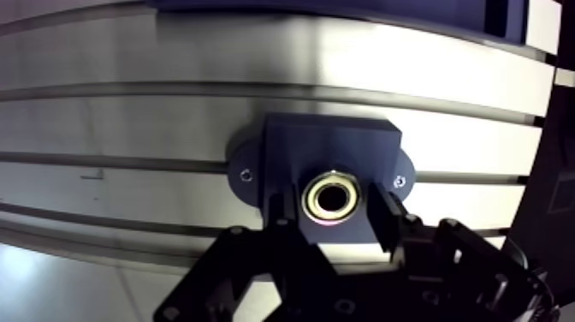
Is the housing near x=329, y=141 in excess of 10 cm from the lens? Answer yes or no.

yes

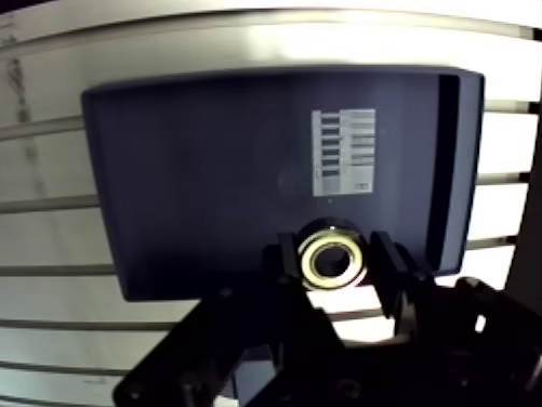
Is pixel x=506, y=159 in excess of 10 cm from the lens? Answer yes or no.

yes

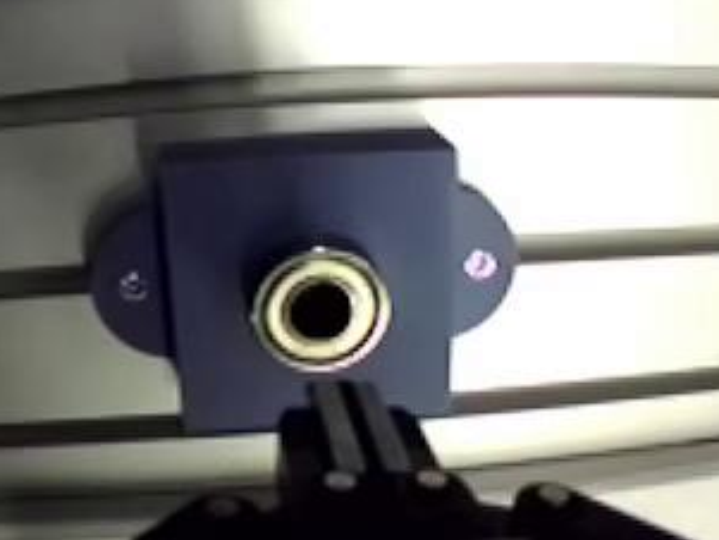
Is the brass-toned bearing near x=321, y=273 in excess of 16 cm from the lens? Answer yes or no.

yes

